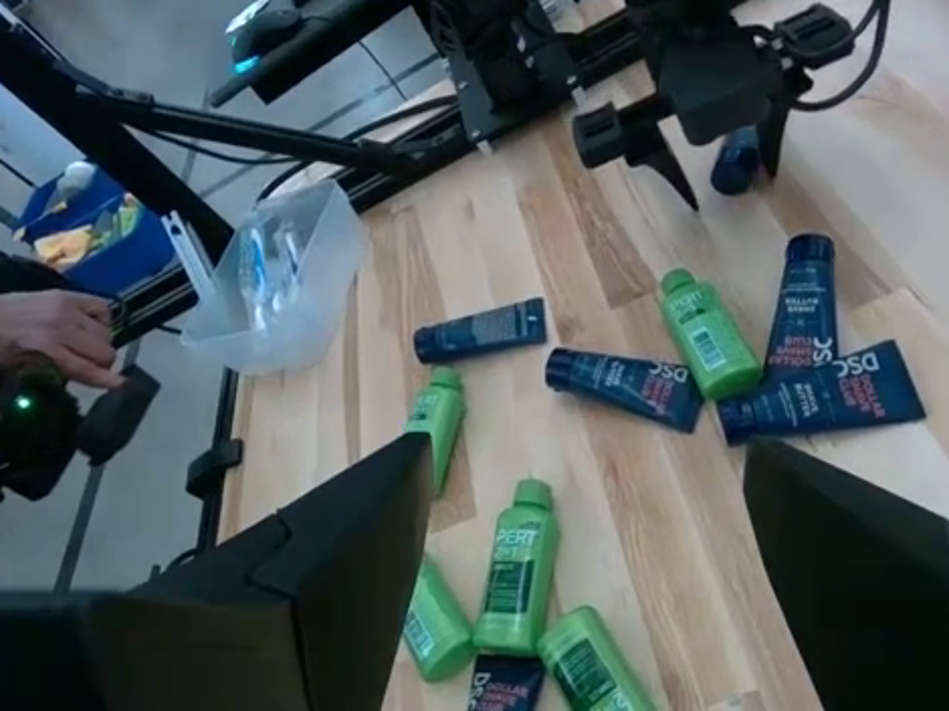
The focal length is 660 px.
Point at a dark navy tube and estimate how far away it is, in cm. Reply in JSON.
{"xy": [857, 394], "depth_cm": 35.5}
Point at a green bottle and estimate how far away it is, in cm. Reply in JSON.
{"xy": [519, 576], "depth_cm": 37.0}
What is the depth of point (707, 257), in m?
0.47
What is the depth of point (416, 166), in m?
0.69
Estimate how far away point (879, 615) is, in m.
0.07
